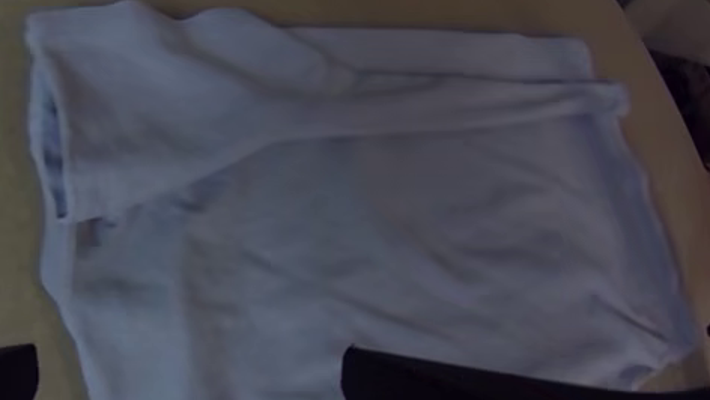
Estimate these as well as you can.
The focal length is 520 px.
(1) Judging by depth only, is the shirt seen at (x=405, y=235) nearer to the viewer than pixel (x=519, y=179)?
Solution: yes
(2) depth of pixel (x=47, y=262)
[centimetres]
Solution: 23.4 centimetres
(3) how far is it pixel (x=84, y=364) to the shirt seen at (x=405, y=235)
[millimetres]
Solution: 220 millimetres
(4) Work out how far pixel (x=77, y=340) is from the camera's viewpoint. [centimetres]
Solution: 22.1 centimetres
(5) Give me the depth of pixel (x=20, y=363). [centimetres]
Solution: 7.8 centimetres
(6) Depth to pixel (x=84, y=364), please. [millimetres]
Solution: 220 millimetres
